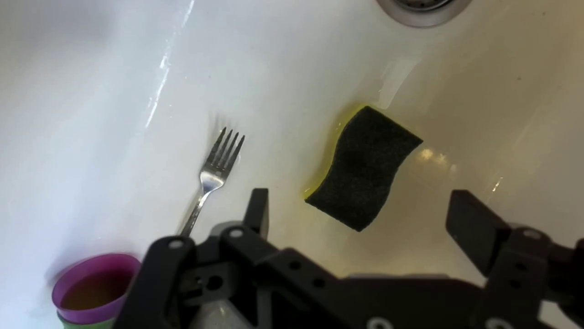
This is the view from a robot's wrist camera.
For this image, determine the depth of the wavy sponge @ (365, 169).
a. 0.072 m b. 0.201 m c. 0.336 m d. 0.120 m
c

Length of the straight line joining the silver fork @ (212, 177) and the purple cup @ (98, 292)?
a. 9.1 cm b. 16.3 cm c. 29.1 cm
b

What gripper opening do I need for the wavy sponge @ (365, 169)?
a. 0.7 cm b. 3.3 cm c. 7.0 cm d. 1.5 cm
c

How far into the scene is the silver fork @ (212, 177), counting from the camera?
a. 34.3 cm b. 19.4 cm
a

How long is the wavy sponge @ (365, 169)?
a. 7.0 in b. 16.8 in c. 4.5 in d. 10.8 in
c

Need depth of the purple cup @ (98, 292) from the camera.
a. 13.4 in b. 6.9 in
a

